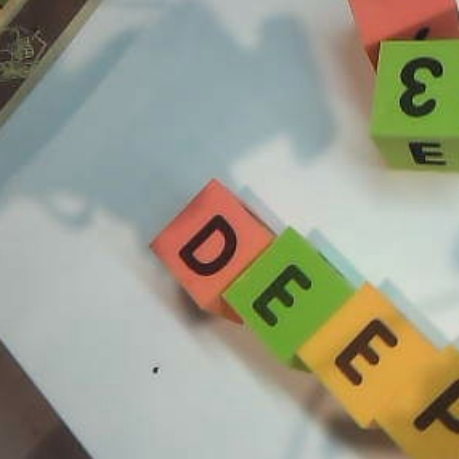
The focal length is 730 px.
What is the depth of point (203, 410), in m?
0.418
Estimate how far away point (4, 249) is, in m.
0.478
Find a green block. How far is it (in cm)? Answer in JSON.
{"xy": [430, 81], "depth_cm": 36.3}
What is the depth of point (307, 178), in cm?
42.8
